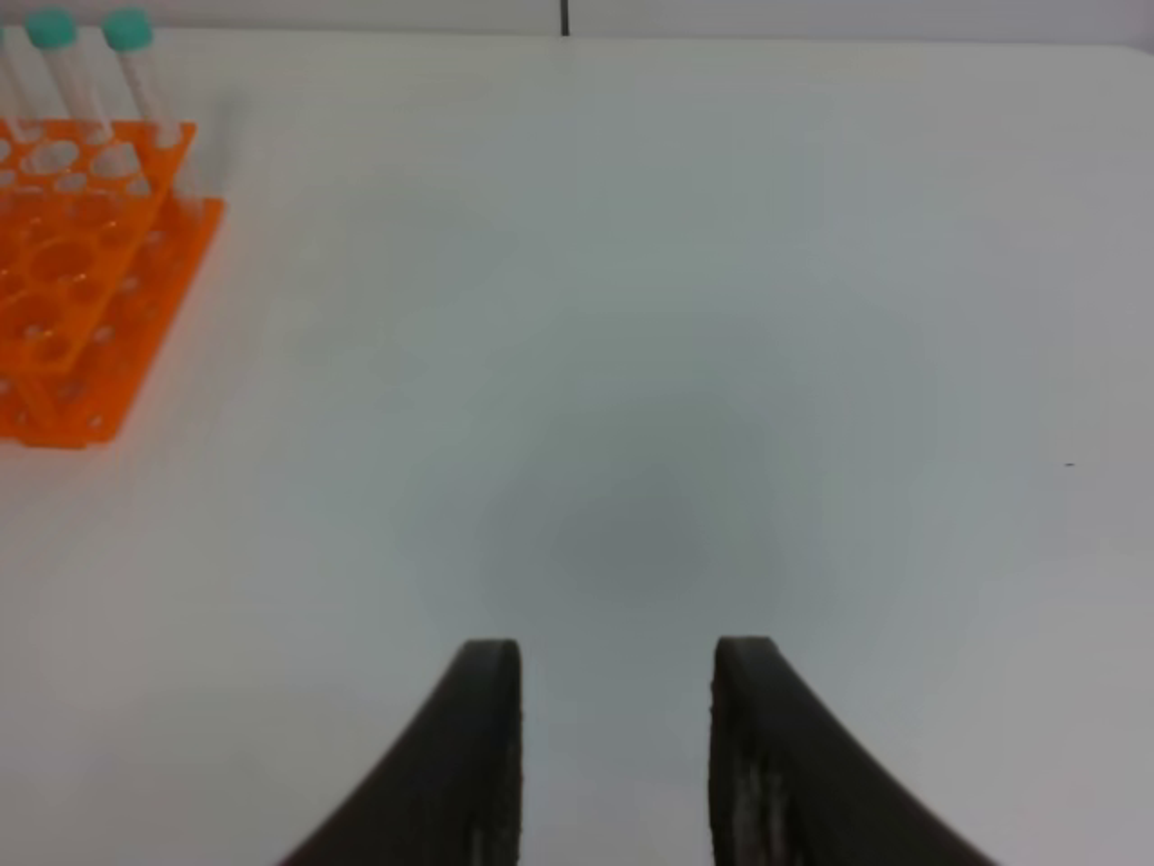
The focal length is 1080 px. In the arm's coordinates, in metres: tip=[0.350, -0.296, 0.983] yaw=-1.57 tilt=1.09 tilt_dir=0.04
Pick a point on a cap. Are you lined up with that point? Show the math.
Cap: at (127, 27)
Going straight down, the gripper lands: below the image
Gap right in the image ≈ -0.194 m
Gap up in the image ≈ 0.362 m
Image right, in the arm's axes = (cos(yaw), sin(yaw)) = (cos(-1.57), sin(-1.57)) = (0.001, -1.000)
Image up, in the arm's axes = (-sin(yaw), cos(yaw)) = (1.000, 0.001)
Move = gap right · image right + gap up · image up = -0.194 · (0.001, -1.000) + 0.362 · (1.000, 0.001) = (0.362, 0.194) m
New position = tip + move = (0.350, -0.296) + (0.362, 0.194) = (0.712, -0.102) m
Length of the move = √(0.362² + 0.194²) = 0.411 m
Lined up (within 0.02 m)? 0.411 ≥ 0.02, so no
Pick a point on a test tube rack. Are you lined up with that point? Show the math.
Test tube rack: at (101, 251)
Going straight down, the gripper lands: below the image
Gap right in the image ≈ -0.208 m
Gap up in the image ≈ 0.293 m
Image right, in the arm's axes = (cos(yaw), sin(yaw)) = (cos(-1.57), sin(-1.57)) = (0.001, -1.000)
Image up, in the arm's axes = (-sin(yaw), cos(yaw)) = (1.000, 0.001)
Move = gap right · image right + gap up · image up = -0.208 · (0.001, -1.000) + 0.293 · (1.000, 0.001) = (0.293, 0.208) m
New position = tip + move = (0.350, -0.296) + (0.293, 0.208) = (0.643, -0.088) m
Length of the move = √(0.293² + 0.208²) = 0.359 m
Lined up (within 0.02 m)? 0.359 ≥ 0.02, so no
